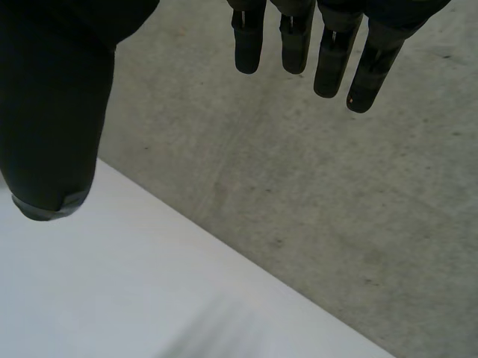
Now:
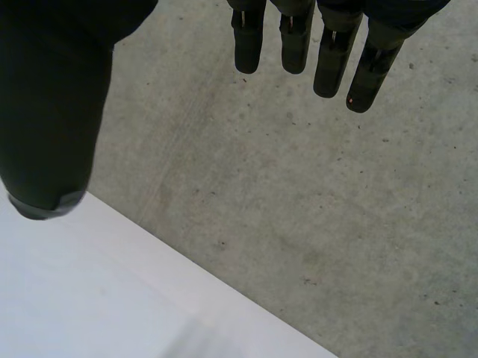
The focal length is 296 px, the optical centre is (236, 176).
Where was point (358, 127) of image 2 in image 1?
[425, 120]
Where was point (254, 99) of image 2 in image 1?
[310, 95]
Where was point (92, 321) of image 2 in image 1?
[167, 315]
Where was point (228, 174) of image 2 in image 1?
[284, 171]
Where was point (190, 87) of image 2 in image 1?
[244, 85]
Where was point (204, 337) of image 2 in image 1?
[268, 335]
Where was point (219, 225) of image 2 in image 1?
[274, 223]
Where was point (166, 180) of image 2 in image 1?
[220, 178]
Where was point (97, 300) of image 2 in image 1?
[168, 295]
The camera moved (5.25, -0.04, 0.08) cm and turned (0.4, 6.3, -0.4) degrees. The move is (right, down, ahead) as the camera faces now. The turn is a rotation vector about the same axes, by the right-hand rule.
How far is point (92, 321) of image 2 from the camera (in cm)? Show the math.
In image 1: (167, 315)
Lens distortion: small
Corrected for the turn = (167, 315) rotated by (-0.4, -6.3, 0.4) degrees = (130, 322)
Parallax in x = 130 - 92 = 38 px
Pixels from centre = 130 - 236 = -106 px
Depth = (focal length * move right - pixels from centre * move ahead) / parallax = (296 * 5.25 - (-106) * 0.08) / 38 = (1554 - (-8.48)) / 38 = 1562.48 / 38 = 41.1 cm
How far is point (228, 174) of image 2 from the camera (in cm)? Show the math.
In image 1: (284, 171)
Lens distortion: small
Corrected for the turn = (284, 171) rotated by (-0.4, -6.3, 0.4) degrees = (251, 173)
Parallax in x = 251 - 228 = 23 px
Pixels from centre = 251 - 236 = 15 px
Depth = (focal length * move right - pixels from centre * move ahead) / parallax = (296 * 5.25 - 15 * 0.08) / 23 = (1554 - 1.2) / 23 = 1552.8 / 23 = 67.5 cm
